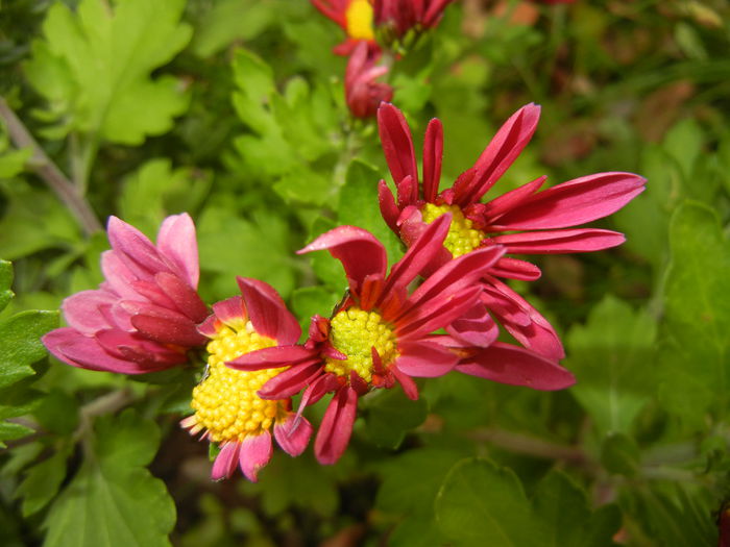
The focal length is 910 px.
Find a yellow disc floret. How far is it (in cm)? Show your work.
Position in the image: (235, 389)
Edge pixels: (232, 440), (241, 325)
Apparent size = √((241 - 232)² + (440 - 325)²) = 115 px
True size ≈ 1.6 cm
Depth = focal length × true size / apparent size = 910 × 1.6 / 115 = 12.7 cm
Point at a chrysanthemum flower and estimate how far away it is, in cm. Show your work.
Position in the image: (385, 330)
Edge pixels: (260, 393), (501, 252)
Apparent size = √((501 - 260)² + (393 - 252)²) = 279 px
True size ≈ 3.7 cm
Depth = focal length × true size / apparent size = 910 × 3.7 / 279 = 12.1 cm
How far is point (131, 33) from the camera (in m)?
0.184
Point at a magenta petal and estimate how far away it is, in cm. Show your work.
Position in the image: (574, 202)
Edge pixels: (493, 226), (646, 181)
Apparent size = √((646 - 493)² + (226 - 181)²) = 159 px
True size ≈ 2.2 cm
Depth = focal length × true size / apparent size = 910 × 2.2 / 159 = 12.6 cm
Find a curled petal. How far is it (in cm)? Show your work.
Position in the image: (516, 368)
Edge pixels: (459, 363), (575, 378)
Apparent size = √((575 - 459)² + (378 - 363)²) = 117 px
True size ≈ 1.5 cm
Depth = focal length × true size / apparent size = 910 × 1.5 / 117 = 11.7 cm
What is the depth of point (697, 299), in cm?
15.9
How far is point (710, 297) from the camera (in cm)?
15.9
